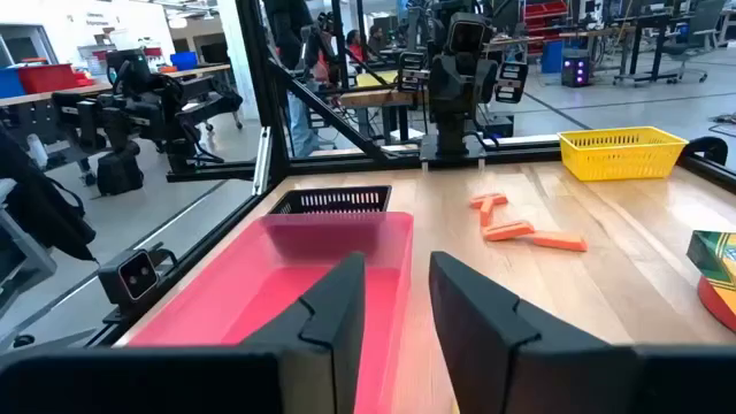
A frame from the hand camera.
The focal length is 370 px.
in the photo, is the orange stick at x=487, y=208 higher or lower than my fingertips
In the photo, the orange stick at x=487, y=208 appears higher than the fingertips.
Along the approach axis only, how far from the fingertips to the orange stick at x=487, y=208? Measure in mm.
386 millimeters or so.
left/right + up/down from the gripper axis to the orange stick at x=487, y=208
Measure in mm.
Move 155 millimeters right and 131 millimeters down.
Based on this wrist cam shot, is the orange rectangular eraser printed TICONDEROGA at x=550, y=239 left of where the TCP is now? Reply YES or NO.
NO
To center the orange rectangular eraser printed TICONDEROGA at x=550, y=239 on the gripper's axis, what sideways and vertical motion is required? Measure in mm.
Move 202 millimeters right and 134 millimeters down.
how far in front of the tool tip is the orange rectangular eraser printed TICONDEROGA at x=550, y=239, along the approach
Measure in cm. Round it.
Around 29 centimeters forward.
